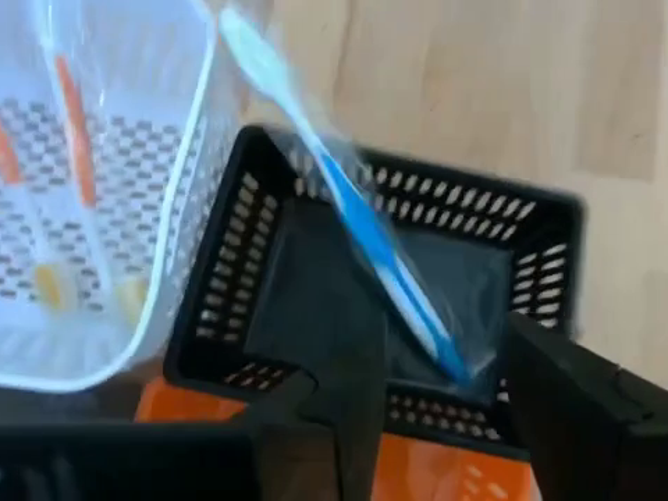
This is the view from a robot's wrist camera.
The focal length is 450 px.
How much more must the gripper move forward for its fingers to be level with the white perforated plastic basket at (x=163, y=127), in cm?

It's 15.4 centimeters.

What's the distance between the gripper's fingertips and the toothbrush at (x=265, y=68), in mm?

My estimate: 136 millimeters.

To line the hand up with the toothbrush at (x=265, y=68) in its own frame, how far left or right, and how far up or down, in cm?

The sideways and vertical offset from the gripper's axis to the toothbrush at (x=265, y=68) is 6.5 centimeters to the left and 6.2 centimeters up.

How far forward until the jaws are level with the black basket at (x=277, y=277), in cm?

11.3 centimeters along the approach axis.

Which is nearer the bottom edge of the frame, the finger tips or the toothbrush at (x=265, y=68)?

The finger tips are closer to the bottom edge than the toothbrush at (x=265, y=68).

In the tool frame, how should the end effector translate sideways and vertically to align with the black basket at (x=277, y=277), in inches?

Move the gripper 2.8 inches to the left and 1.4 inches down.

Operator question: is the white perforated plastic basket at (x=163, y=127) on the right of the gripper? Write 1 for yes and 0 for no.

0

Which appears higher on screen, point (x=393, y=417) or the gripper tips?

The gripper tips are higher in the image.

